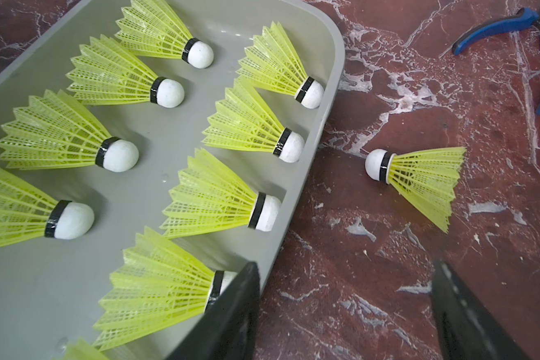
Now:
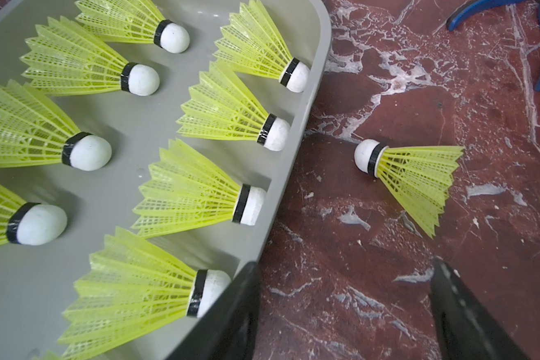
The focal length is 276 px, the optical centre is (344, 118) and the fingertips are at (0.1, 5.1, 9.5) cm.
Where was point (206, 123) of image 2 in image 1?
[228, 134]
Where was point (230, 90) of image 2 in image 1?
[251, 105]
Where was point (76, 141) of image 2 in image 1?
[108, 145]
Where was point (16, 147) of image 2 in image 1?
[56, 153]
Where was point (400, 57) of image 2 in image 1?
[407, 78]
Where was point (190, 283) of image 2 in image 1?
[209, 282]
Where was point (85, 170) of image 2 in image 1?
[114, 171]
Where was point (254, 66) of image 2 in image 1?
[272, 83]
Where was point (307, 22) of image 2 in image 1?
[323, 44]
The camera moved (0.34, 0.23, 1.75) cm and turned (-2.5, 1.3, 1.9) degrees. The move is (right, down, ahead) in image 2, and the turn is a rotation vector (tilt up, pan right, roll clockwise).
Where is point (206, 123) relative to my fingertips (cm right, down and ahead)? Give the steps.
In image 1: (228, 134)
Lens distortion: small
Corrected for the turn = (228, 134) rotated by (2.5, -1.3, -1.9) degrees = (221, 126)
Disparity in x = 221 − 206 = 15 px
Pixels from centre = 221 − 344 = -123 px
Depth = (focal length × move right − pixels from centre × move ahead) / disparity = (276 × 0.34 − (-123) × 1.75) / 15 = (93.84 − (-215.25)) / 15 = 309.09 / 15 = 20.6 cm
Right of the camera = (x − centre x) × depth / focal length = (206 − 344) × 20.6 / 276 = -10.3 cm
Down from the camera = (y − centre y) × depth / focal length = (123 − 118) × 20.6 / 276 = 0.4 cm
Offset = (right, down, depth) − fingertips = (-10.3, 0.4, 20.6) − (0.1, 5.1, 9.5) = (-10.4, -4.7, 11.1) cm
Between the fingers? no
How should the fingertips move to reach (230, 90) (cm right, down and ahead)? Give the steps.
In image 1: (251, 105)
Lens distortion: small
Corrected for the turn = (251, 105) rotated by (2.5, -1.3, -1.9) degrees = (243, 96)
Disparity in x = 243 − 230 = 13 px
Pixels from centre = 243 − 344 = -101 px
Depth = (focal length × move right − pixels from centre × move ahead) / disparity = (276 × 0.34 − (-101) × 1.75) / 13 = (93.84 − (-176.75)) / 13 = 270.59 / 13 = 20.8 cm
Right of the camera ≈ -8.5 cm
Down from the camera ≈ -1.9 cm
Offset = (right, down, depth) − fingertips = (-8.5, -1.9, 20.8) − (0.1, 5.1, 9.5) = (-8.6, -7.0, 11.3) cm
Between the fingers? no
